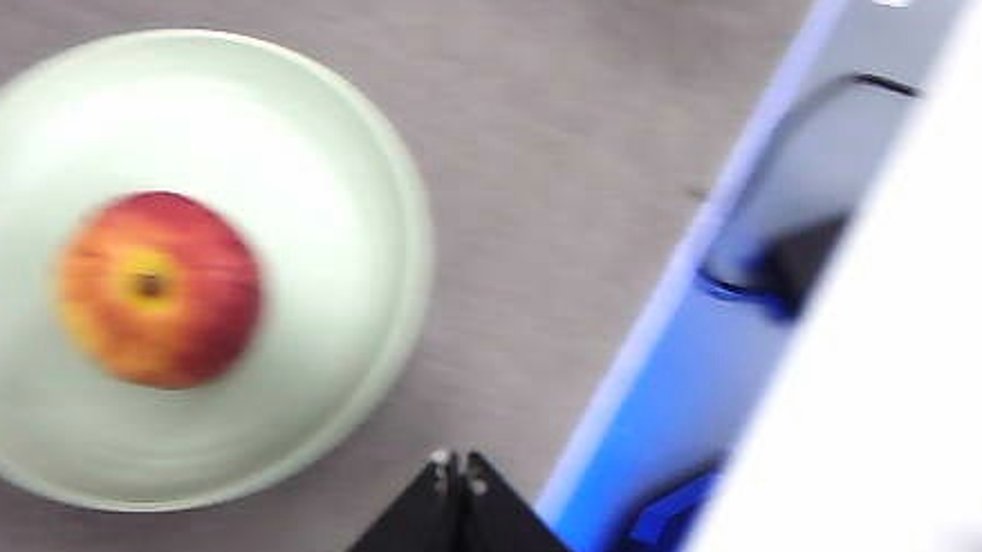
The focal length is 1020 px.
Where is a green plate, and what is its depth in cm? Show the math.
Position in the image: (319, 191)
Endpoints: (162, 30), (162, 510)
Span in pixels = 510 - 30 = 480 px
Actual span ≈ 19.4 cm
Depth = focal length × actual span / span in pixels = 1020 × 19.4 / 480 = 41.2 cm
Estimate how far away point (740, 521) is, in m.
0.371
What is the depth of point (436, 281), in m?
0.412
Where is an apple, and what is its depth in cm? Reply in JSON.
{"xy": [162, 288], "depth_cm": 35.0}
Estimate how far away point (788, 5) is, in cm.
45.2
